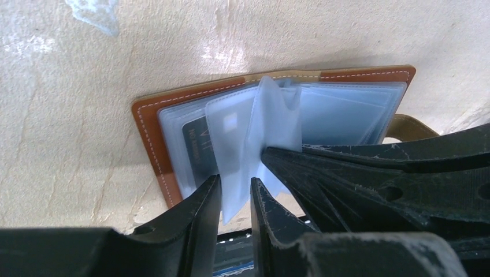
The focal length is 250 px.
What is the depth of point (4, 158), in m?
0.112
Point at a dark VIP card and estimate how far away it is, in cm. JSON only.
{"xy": [195, 129], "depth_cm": 13.2}
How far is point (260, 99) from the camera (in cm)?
14.2
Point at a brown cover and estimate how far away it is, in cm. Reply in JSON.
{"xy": [397, 73], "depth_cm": 16.4}
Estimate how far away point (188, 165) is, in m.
0.144
